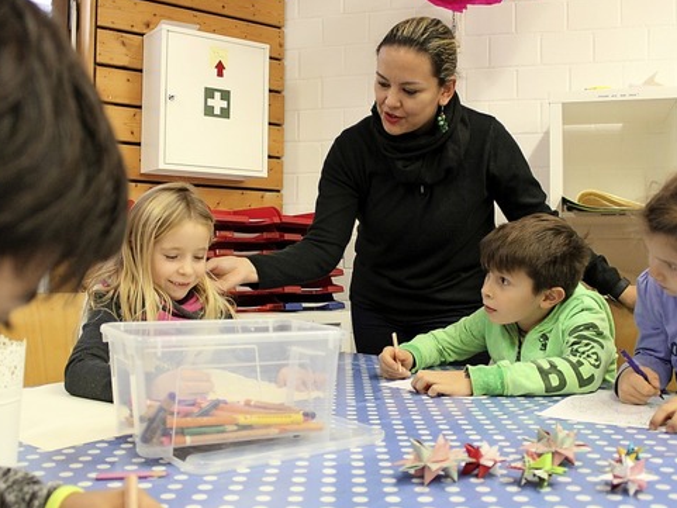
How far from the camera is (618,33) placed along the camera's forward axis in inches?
111

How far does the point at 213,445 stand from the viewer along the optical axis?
888mm

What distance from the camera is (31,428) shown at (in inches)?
40.4

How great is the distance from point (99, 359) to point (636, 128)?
213cm

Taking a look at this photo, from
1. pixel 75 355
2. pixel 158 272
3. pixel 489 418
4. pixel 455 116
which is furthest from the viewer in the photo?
pixel 455 116

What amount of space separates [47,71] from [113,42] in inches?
102

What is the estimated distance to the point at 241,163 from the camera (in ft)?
9.85

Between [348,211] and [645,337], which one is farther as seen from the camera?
[348,211]

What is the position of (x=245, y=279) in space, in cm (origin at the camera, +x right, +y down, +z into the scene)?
(-20, 5, 174)

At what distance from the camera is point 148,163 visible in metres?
2.86

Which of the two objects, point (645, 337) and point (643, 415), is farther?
point (645, 337)

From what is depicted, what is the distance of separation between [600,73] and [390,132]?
1.30 m

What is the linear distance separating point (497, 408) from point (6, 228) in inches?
35.7

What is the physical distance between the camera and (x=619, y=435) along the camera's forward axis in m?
1.02

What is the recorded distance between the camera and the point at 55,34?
1.42ft

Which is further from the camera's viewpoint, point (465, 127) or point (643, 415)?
point (465, 127)

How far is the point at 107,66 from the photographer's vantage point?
283 cm

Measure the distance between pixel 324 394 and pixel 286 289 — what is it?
1840 mm

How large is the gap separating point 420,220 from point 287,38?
5.29 feet

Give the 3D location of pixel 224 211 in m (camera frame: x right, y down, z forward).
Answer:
(-0.39, -0.14, 2.82)

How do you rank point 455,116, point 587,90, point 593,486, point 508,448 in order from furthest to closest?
point 587,90 > point 455,116 > point 508,448 > point 593,486

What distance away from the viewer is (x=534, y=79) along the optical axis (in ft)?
9.55

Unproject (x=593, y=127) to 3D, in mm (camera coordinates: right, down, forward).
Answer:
(877, -436, 2825)
